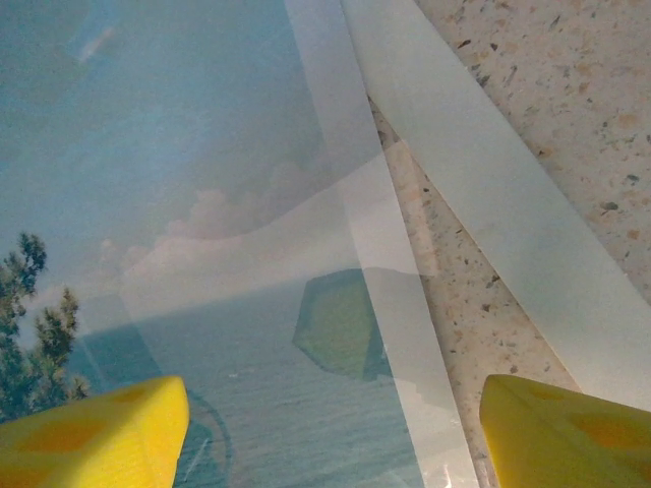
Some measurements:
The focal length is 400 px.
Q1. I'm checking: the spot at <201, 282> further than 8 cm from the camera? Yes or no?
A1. Yes.

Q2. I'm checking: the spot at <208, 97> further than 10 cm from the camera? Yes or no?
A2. Yes.

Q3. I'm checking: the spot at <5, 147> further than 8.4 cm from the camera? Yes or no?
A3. Yes.

